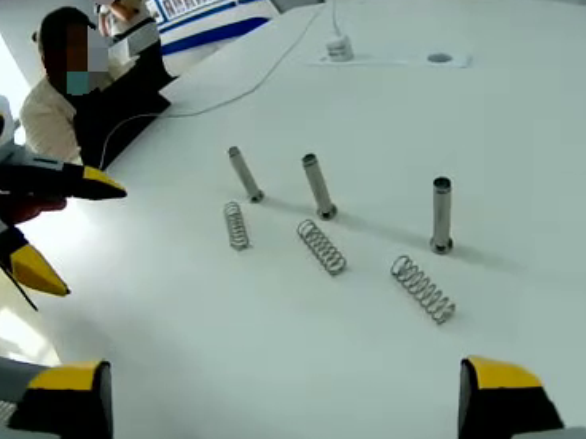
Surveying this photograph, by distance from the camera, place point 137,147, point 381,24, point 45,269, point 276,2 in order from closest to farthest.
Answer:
1. point 45,269
2. point 137,147
3. point 381,24
4. point 276,2

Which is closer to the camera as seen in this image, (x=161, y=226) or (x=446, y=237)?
(x=446, y=237)

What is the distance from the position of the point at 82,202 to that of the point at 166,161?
0.564 feet

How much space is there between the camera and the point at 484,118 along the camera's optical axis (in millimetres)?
297

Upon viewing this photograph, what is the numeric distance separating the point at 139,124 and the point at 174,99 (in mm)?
116

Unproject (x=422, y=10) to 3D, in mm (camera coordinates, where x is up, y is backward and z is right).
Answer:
(499, -645, 315)

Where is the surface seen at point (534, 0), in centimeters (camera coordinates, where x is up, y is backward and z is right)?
(57.5, -57.1, 65.0)

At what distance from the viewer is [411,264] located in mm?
204

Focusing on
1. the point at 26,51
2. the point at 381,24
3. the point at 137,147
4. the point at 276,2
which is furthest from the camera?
the point at 26,51

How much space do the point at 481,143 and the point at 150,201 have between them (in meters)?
0.375

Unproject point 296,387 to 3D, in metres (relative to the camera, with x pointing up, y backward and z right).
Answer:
(-0.099, -0.180, 0.003)

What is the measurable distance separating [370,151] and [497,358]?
0.729 feet

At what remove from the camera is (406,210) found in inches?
9.83

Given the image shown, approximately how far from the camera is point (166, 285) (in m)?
0.275

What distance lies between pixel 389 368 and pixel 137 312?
0.686 ft

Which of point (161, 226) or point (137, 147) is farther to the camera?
point (137, 147)

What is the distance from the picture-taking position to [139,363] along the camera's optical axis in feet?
0.729

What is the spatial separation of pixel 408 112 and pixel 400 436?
1.039 feet

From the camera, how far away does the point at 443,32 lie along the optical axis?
50.3cm

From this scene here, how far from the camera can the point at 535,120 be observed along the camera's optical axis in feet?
0.884

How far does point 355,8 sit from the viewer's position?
0.811 m

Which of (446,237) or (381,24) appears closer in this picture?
(446,237)

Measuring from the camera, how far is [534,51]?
0.369m
